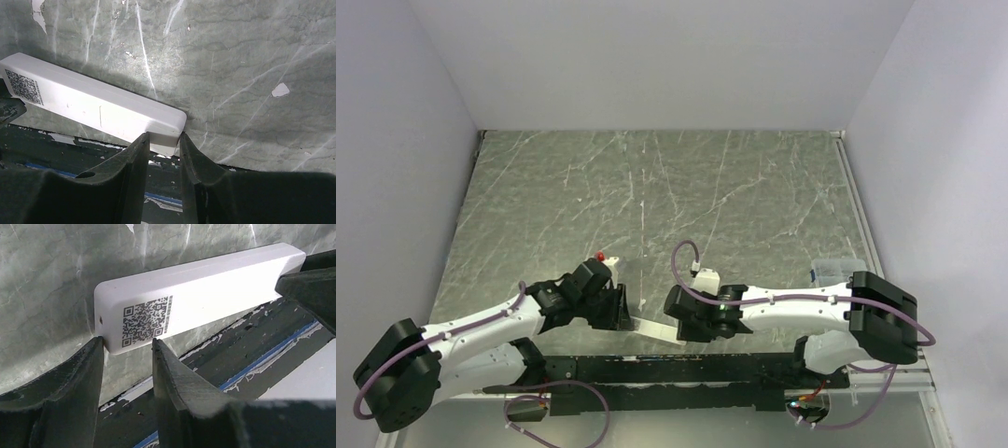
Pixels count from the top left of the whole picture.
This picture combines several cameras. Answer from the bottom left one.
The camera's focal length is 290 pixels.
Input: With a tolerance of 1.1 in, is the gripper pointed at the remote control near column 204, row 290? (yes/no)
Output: no
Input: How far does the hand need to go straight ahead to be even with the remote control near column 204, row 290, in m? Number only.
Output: 0.028
